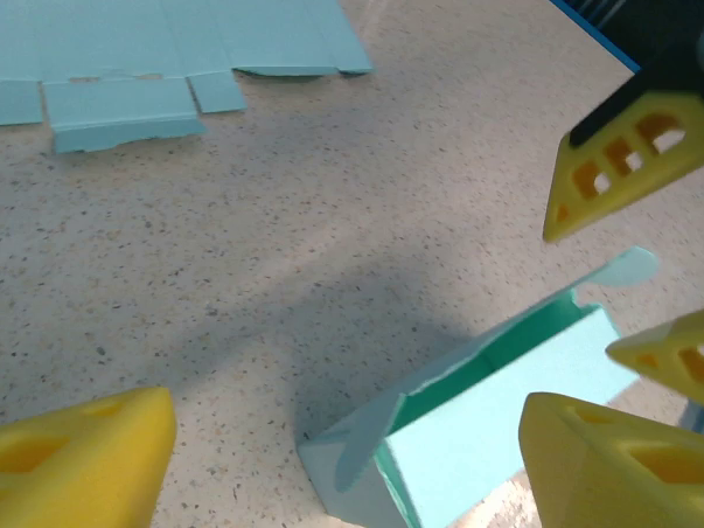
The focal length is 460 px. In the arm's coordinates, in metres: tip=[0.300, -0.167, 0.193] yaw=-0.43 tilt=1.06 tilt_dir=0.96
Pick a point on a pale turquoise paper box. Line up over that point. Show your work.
Pale turquoise paper box: pixel (427, 449)
Where the gripper would land: (243, 484)
Gap right in the picture ≈ 0.057 m
Gap up in the picture ≈ 0.007 m
Picture right, in the arm's axes = (cos(yaw), sin(yaw)) = (cos(-0.43), sin(-0.43)) = (0.909, -0.417)
Picture up, in the arm's axes = (-sin(yaw), cos(yaw)) = (0.417, 0.909)
Move = gap right × picture right + gap up × picture up = 0.057 × (0.909, -0.417) + 0.007 × (0.417, 0.909) = (0.055, -0.017) m
New position = tip + move = (0.300, -0.167) + (0.055, -0.017) = (0.355, -0.184) m
Distance to move = √(0.055² + (-0.017)²) = 0.058 m
Already lined up (within 0.02 m)? 0.058 ≥ 0.02, so no
